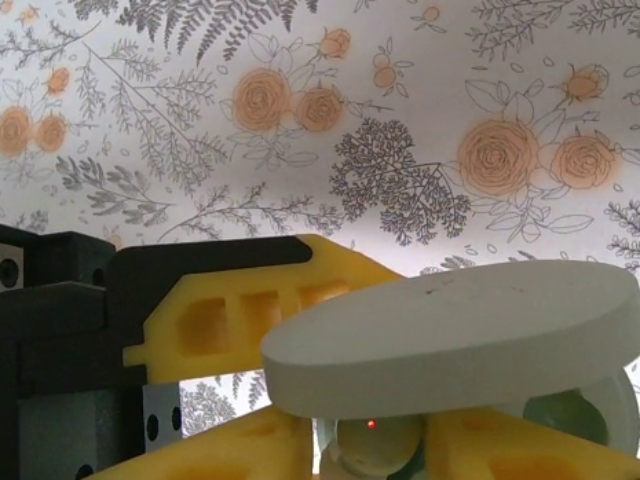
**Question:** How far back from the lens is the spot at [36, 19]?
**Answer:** Approximately 16.5 inches.

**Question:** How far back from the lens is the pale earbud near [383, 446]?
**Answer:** Approximately 3.4 inches.

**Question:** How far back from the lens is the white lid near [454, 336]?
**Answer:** Approximately 2.9 inches.

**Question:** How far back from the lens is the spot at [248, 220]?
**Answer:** Approximately 12.9 inches.

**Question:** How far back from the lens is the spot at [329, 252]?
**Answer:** Approximately 4.9 inches.

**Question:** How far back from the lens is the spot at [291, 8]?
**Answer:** Approximately 12.8 inches.

